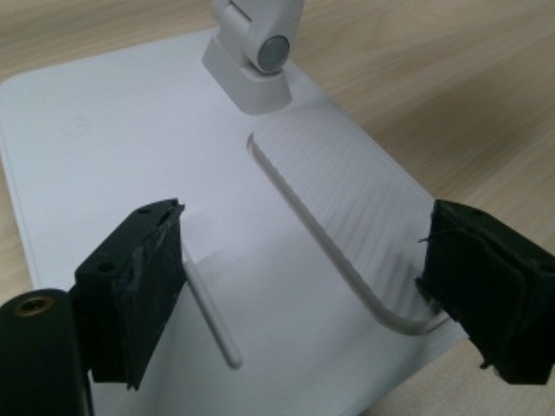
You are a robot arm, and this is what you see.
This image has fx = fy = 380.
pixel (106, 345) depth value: 6.4 centimeters
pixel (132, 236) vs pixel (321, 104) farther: pixel (321, 104)
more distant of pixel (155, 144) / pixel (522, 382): pixel (155, 144)
